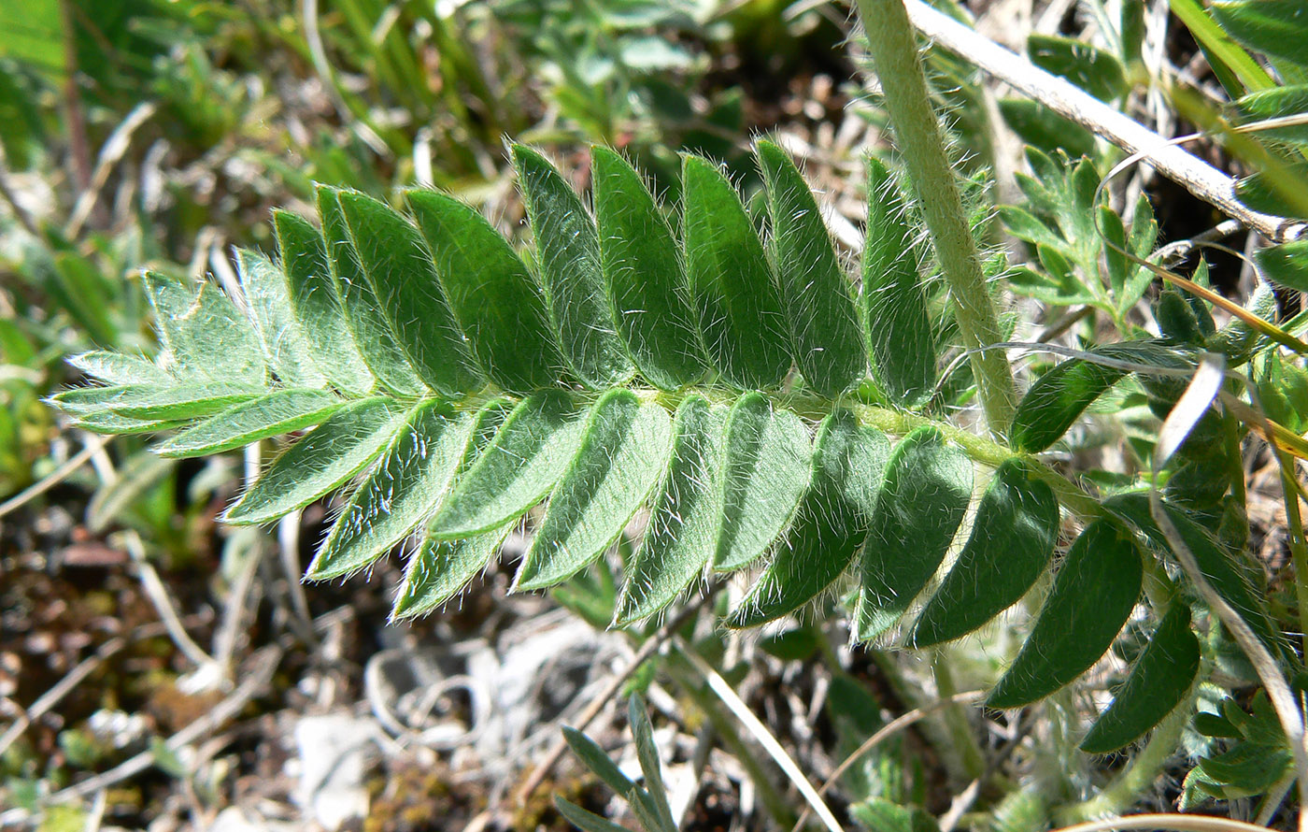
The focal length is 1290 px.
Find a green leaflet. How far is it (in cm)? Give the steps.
Pixel: (810, 280)
Endpoints: (768, 141), (841, 390)
Size in the image = √((841 - 768)² + (390 - 141)²) = 259 px
Actual size ≈ 1.3 cm
Depth = focal length · actual size / size in the image = 1290 · 1.3 / 259 = 6.5 cm
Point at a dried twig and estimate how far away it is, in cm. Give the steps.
Pixel: (611, 692)
Endpoints: (519, 802), (710, 588)
Size in the image = √((710 - 519)² + (802 - 588)²) = 287 px
Actual size ≈ 2.0 cm
Depth = focal length · actual size / size in the image = 1290 · 2.0 / 287 = 9.0 cm
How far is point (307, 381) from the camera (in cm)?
6.8
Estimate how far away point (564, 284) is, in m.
0.07
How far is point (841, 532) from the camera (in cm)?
6.4
